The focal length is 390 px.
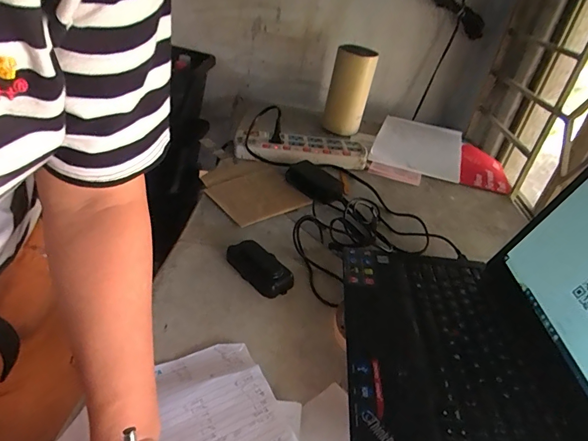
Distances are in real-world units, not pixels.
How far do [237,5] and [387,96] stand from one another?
1.543ft

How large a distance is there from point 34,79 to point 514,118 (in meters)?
0.97

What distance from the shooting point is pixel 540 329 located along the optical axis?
0.44 m

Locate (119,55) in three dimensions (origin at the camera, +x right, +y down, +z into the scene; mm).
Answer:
(-105, -99, 236)

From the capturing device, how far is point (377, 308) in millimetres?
467

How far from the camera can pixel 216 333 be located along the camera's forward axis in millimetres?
453

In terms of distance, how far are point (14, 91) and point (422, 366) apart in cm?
40.3

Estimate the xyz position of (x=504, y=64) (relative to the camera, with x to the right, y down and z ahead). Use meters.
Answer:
(0.474, -0.352, 0.883)

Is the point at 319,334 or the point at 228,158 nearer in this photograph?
the point at 319,334

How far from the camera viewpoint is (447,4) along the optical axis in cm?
91.0

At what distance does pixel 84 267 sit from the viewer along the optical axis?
0.31 m

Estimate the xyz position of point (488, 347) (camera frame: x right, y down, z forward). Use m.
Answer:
(0.213, 0.139, 0.427)

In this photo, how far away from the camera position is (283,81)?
3.673 ft

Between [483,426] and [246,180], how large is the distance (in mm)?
529

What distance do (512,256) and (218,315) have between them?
1.298 ft

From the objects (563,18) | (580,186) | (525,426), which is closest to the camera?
(525,426)

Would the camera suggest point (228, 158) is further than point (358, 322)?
Yes

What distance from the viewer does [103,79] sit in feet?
0.79

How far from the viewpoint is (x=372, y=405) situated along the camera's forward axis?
0.36m

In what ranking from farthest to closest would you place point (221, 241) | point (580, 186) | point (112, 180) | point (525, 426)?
point (221, 241) → point (580, 186) → point (525, 426) → point (112, 180)

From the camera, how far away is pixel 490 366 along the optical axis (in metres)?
0.41

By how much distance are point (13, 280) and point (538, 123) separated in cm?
104.5

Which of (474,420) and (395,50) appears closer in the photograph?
(474,420)
